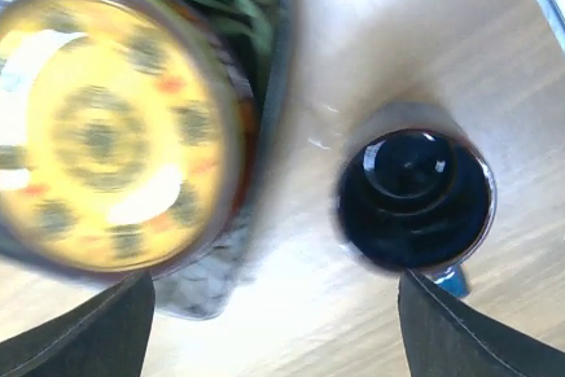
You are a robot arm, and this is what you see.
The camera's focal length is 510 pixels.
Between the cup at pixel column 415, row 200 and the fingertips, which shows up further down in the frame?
the fingertips
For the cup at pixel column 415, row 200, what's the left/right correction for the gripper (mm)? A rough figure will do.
right: 69
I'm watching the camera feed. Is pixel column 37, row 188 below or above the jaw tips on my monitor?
above
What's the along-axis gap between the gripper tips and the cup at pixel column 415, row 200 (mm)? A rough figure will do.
94
